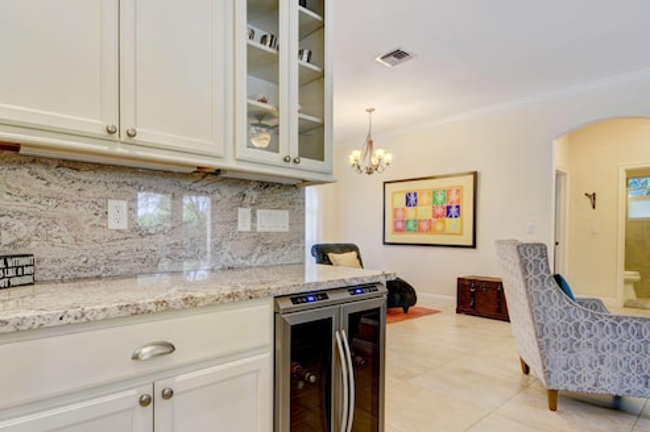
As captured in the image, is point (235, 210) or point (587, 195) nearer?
point (235, 210)

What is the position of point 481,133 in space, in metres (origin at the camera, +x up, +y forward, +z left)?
(1.08, 4.98, -2.04)

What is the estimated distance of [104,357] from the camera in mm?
932

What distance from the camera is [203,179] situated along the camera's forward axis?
5.70 feet

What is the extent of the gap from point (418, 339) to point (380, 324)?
2.32 metres

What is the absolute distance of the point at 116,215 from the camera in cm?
148

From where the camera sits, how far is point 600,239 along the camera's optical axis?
18.0 feet

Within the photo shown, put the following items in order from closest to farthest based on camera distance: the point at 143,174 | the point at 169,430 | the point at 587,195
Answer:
1. the point at 169,430
2. the point at 143,174
3. the point at 587,195

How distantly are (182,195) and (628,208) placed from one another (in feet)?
22.2

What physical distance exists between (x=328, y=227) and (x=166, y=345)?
5.99 meters

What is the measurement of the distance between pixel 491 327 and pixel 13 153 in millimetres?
4395

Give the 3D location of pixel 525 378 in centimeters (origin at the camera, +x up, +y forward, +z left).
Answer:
(-119, 280, -145)

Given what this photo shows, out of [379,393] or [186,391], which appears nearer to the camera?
[186,391]

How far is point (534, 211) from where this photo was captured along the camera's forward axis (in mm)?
4519

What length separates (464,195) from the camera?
5.08 metres

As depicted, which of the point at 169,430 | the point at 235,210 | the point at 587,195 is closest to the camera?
the point at 169,430

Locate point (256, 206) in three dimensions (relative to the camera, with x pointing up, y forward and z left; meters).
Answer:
(0.05, 1.95, 0.37)

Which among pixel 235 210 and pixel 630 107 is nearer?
pixel 235 210

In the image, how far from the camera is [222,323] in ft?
3.82

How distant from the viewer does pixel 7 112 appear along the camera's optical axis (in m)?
1.04

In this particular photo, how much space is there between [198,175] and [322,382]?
1053mm

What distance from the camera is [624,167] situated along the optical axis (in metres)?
5.28

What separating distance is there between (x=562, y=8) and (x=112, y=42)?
9.59 feet
